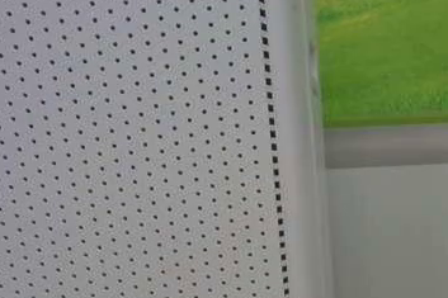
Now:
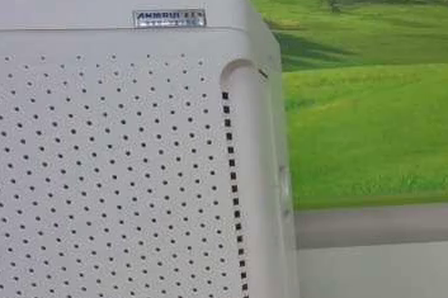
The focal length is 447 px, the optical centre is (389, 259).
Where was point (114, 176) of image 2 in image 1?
[152, 6]
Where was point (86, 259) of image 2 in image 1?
[123, 94]
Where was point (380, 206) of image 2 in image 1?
[409, 124]
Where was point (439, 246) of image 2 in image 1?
out of view
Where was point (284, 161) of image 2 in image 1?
[317, 46]
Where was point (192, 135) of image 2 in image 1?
out of view
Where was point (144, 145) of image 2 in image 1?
out of view
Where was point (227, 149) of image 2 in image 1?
out of view
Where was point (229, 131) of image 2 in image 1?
out of view
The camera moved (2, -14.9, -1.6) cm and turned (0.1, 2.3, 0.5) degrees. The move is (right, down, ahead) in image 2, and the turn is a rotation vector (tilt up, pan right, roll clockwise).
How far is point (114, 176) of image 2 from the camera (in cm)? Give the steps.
Same point in image 1: (152, 6)
Lens distortion: too large to triangulate
Depth ≈ 40.0 cm
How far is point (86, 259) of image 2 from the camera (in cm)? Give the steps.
Same point in image 1: (123, 94)
Lens distortion: too large to triangulate
Depth ≈ 40.9 cm
